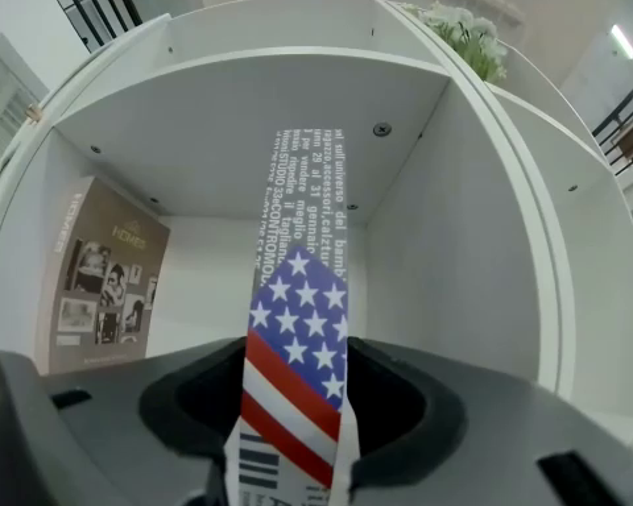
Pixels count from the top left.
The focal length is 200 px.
* **d(the book at (294, 345), the point at (363, 146)):** 6.5 inches
* **farther one between the book at (294, 345) and the point at (216, 83):** the point at (216, 83)
* **measured depth of the point at (363, 146):** 6.3 inches
* **camera range to the point at (396, 359):** 2.7 inches
* **the point at (383, 214) depth from viewpoint:** 9.4 inches
* **the point at (360, 241) to the point at (396, 359) dist:** 9.6 inches
* **the point at (393, 112) / the point at (216, 83) distance:** 5.1 inches
